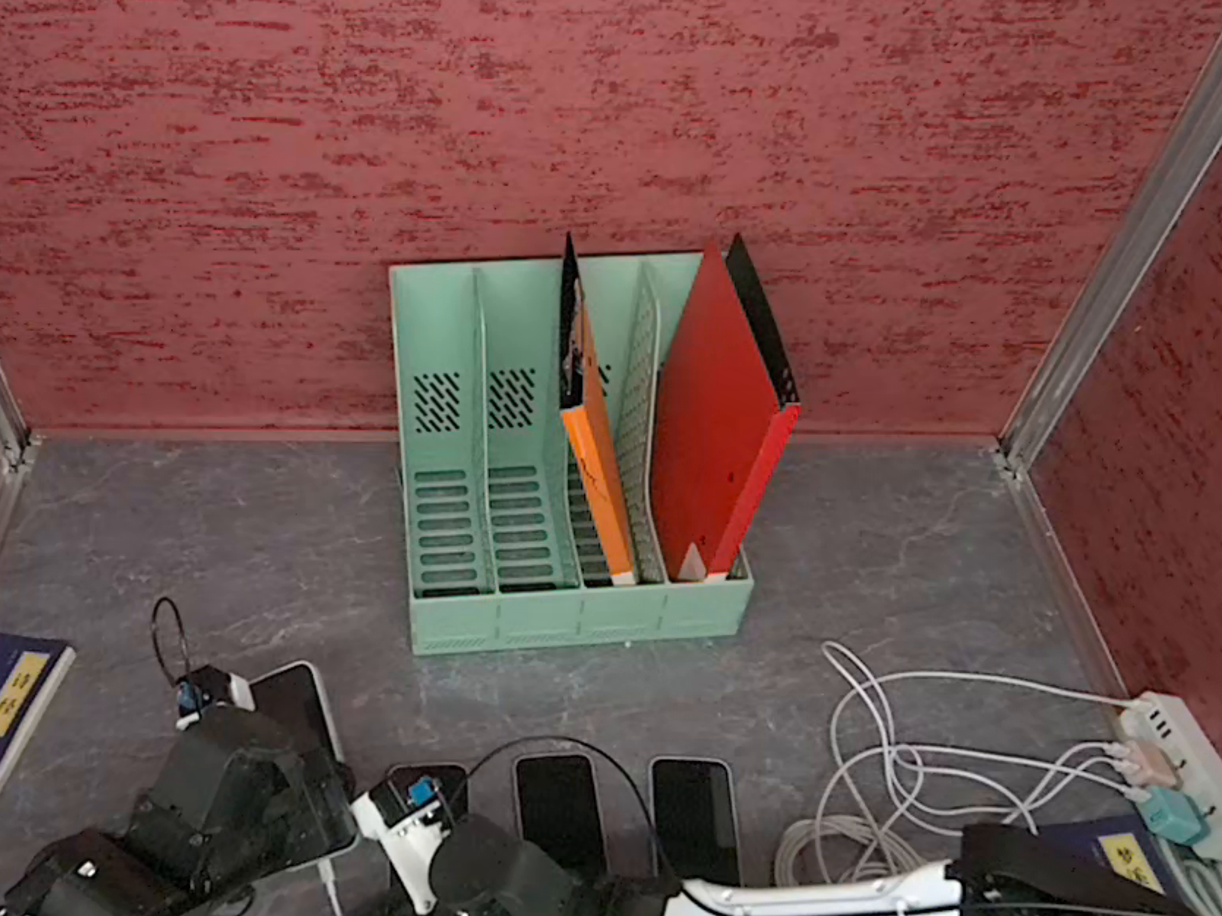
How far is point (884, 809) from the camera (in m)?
0.934
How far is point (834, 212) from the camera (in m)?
1.039
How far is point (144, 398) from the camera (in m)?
1.232
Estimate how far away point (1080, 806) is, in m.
0.951
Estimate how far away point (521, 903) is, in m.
0.608
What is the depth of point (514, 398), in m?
1.140
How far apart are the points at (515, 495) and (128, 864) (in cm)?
68.7
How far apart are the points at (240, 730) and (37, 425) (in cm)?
79.1
